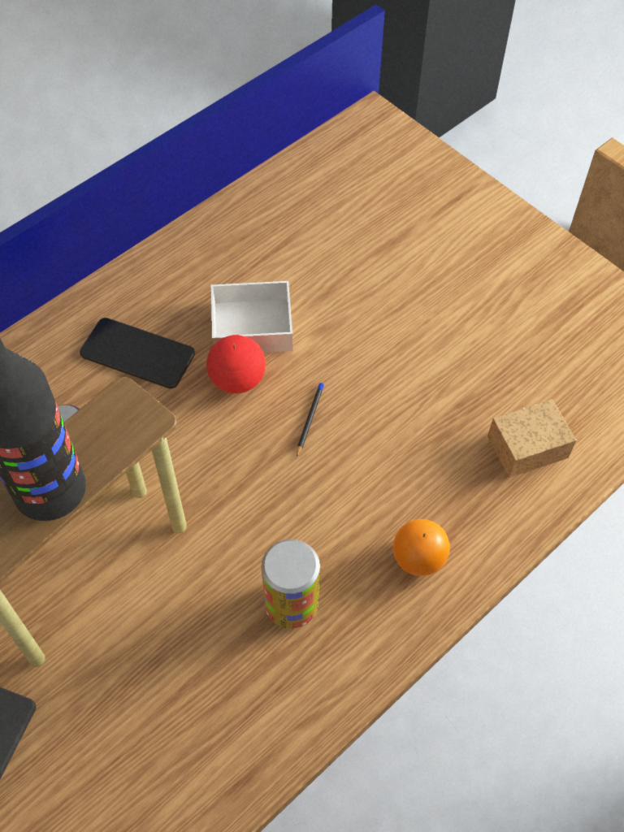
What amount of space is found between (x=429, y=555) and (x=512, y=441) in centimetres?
20.2

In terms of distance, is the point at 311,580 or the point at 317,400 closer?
the point at 311,580

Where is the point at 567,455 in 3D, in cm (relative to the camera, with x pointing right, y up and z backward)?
(33.8, -5.2, -134.9)

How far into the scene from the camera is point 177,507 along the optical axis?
123.9cm

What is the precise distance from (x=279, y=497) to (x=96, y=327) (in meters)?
0.377

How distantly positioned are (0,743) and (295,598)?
1.217ft

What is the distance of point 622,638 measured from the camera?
2.050m

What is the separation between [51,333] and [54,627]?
443mm

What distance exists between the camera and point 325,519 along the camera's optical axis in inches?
51.56

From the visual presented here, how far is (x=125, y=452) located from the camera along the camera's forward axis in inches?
42.79

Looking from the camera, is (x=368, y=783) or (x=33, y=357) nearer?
(x=33, y=357)

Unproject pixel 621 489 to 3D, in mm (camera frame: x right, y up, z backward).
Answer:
(675, -161, -2226)

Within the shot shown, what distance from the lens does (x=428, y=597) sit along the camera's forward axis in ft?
4.118

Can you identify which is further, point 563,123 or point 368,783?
point 563,123

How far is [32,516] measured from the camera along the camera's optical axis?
1038 mm

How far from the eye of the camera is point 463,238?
5.112 ft

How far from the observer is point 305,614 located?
1.201 m
